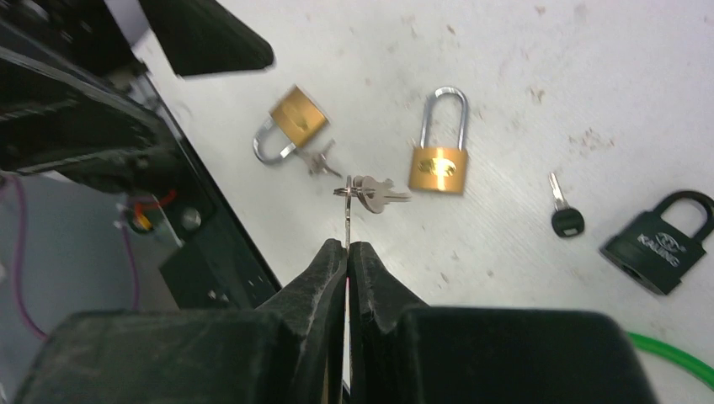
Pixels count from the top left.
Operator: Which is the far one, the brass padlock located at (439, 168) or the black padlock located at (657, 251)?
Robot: The brass padlock
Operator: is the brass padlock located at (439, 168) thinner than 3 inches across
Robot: Yes
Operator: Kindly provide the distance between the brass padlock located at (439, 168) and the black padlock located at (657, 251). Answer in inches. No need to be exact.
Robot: ~8 inches
